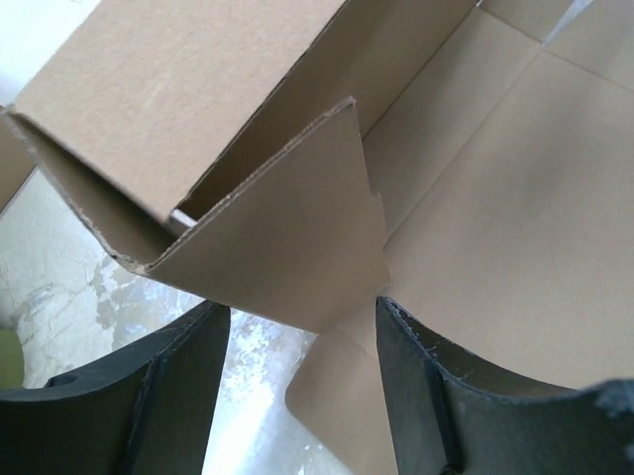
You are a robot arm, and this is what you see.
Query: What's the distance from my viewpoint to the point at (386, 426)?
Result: ~23.0 centimeters
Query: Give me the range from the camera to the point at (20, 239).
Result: ~29.0 centimeters
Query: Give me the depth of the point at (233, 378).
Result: ~24.8 centimeters
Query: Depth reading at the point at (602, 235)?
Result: ~24.5 centimeters
